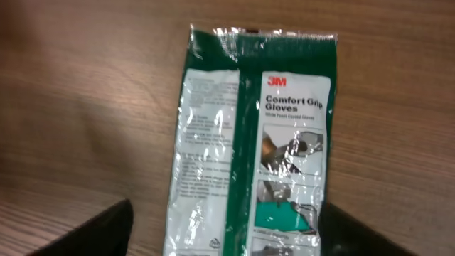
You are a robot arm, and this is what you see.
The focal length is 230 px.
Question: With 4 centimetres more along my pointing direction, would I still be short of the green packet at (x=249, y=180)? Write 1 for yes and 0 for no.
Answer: 1

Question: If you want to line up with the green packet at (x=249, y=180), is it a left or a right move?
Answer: Right.

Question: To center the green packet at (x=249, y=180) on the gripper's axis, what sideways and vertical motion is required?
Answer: 2.1 centimetres right and 5.7 centimetres down.

